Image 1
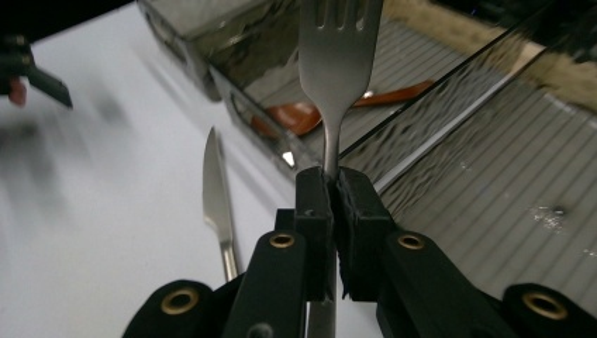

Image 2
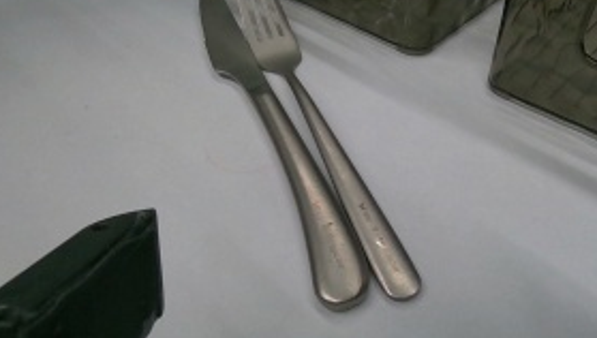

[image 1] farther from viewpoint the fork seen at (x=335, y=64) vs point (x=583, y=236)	point (x=583, y=236)
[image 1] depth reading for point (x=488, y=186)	9 inches
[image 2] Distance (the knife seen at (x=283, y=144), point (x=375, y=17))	4 inches
